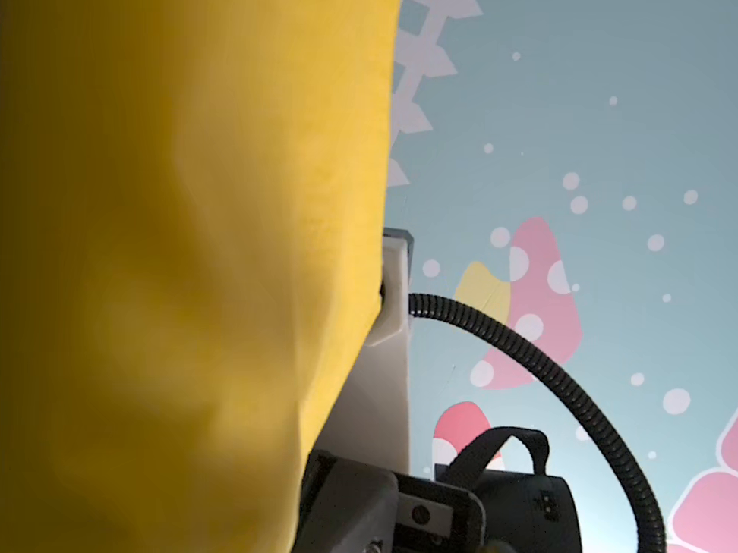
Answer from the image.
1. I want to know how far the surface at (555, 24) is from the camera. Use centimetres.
Depth: 59.9 centimetres.
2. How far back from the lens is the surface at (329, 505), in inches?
Depth: 5.9 inches.
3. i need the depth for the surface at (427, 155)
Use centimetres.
Roughly 60.6 centimetres from the viewpoint.
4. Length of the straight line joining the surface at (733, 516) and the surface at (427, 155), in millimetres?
They're about 571 millimetres apart.
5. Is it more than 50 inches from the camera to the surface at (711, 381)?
no
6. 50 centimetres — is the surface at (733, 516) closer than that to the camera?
no
